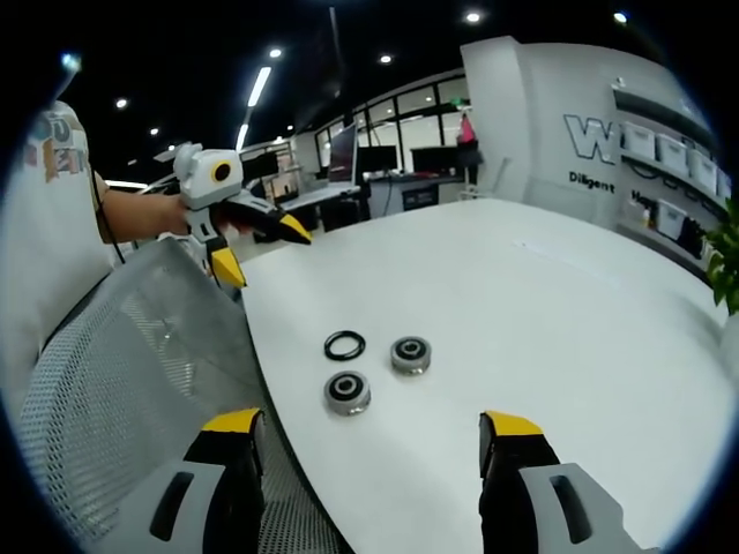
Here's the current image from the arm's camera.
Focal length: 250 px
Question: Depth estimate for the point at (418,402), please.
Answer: 20.6 centimetres

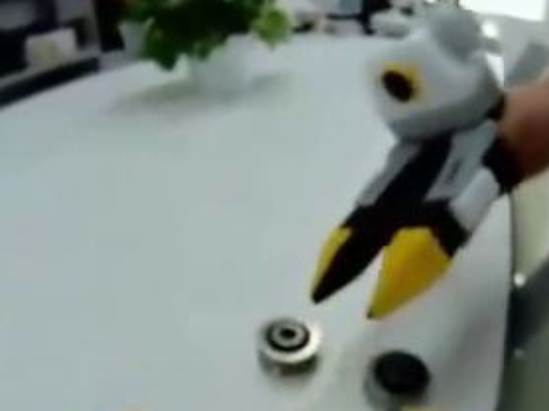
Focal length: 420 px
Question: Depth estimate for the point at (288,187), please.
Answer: 48.7 centimetres

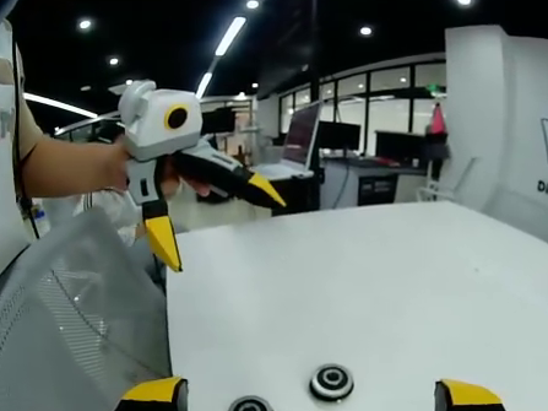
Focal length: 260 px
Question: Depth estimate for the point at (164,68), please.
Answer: 362.9 centimetres

